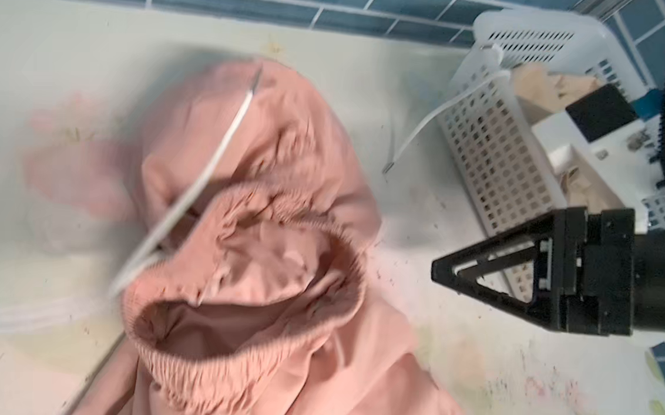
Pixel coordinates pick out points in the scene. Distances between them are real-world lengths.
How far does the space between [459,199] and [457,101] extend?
0.109 m

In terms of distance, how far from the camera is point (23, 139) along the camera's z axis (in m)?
0.290

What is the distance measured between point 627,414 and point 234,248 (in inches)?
21.68

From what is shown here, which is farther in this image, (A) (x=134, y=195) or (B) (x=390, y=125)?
(B) (x=390, y=125)

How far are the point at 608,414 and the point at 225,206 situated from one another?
1.762ft

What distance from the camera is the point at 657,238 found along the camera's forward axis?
0.895ft

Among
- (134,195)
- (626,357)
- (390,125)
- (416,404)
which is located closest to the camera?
(134,195)

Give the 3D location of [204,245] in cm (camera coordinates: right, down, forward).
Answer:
(-9.6, 2.7, 28.0)

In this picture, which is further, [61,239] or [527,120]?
[527,120]

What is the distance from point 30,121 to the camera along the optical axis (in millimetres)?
299

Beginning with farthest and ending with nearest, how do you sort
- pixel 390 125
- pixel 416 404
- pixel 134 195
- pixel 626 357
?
pixel 626 357 → pixel 390 125 → pixel 416 404 → pixel 134 195

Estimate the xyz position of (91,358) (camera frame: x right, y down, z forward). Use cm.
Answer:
(-18.2, 10.7, 25.7)

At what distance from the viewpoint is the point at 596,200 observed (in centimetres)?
48.1

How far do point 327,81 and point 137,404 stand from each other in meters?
0.402

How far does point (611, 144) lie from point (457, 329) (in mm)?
214

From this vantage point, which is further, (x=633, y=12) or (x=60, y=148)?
(x=633, y=12)

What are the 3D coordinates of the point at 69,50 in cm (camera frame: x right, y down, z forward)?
(-24.9, -14.2, 34.4)

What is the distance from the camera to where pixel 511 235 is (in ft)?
0.926

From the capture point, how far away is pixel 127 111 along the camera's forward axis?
0.354 m

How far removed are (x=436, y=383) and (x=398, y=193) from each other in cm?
20.2

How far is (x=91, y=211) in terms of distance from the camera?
0.299 meters

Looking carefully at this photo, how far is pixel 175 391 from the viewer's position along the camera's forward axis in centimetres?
23.7

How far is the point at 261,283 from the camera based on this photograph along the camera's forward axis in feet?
0.998
